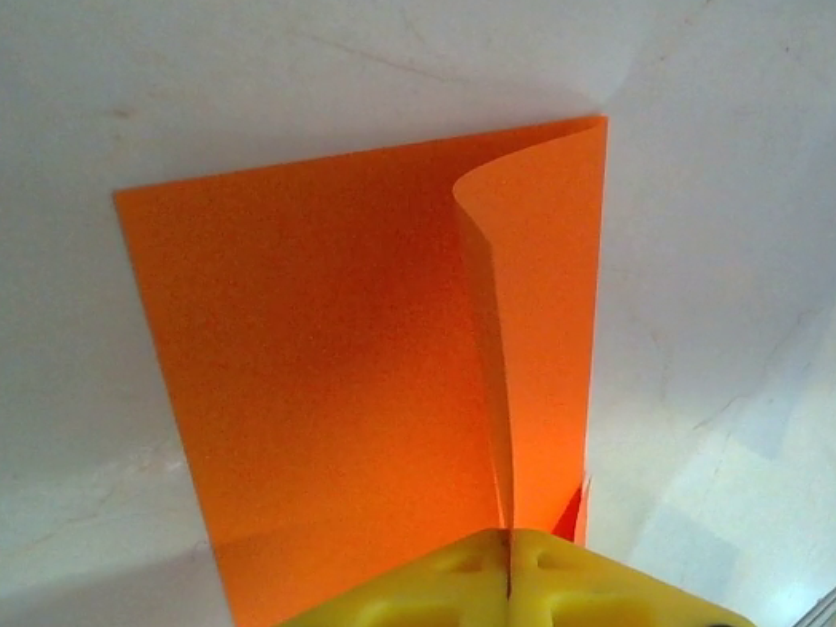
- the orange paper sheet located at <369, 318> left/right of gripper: left
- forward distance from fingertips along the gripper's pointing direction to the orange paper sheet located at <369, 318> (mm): 34
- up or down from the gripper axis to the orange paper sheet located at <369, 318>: up
